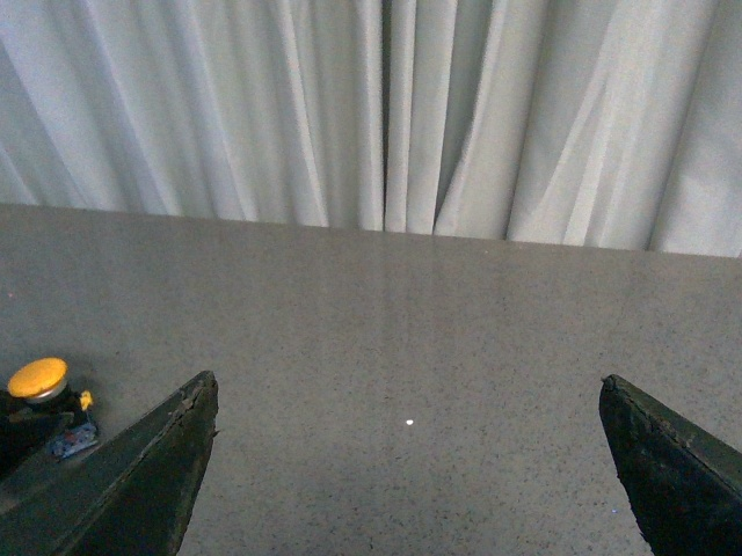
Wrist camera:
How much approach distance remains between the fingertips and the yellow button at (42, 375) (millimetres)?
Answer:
Estimated 183 millimetres.
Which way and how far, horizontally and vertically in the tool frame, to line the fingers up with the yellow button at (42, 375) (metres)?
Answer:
Go 0.253 metres to the left and 0.160 metres down.
